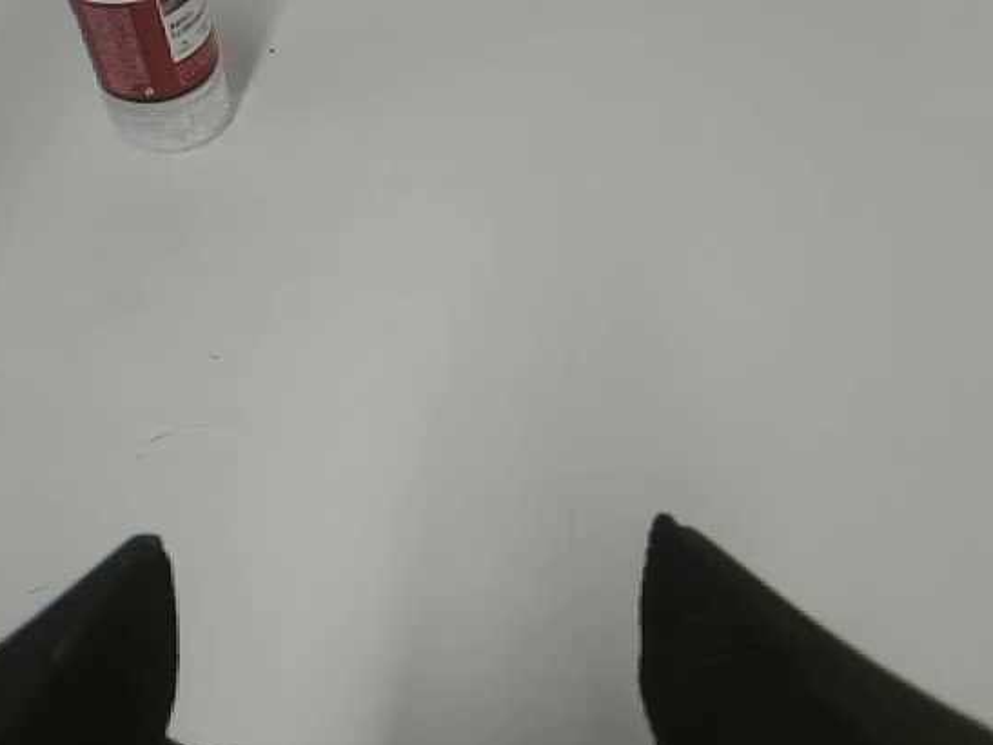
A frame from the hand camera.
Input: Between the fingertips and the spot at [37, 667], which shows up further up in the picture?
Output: The fingertips
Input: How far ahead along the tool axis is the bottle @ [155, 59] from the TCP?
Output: 35.3 cm
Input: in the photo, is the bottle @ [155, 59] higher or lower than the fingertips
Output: Higher
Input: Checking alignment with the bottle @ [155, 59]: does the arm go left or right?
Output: Left
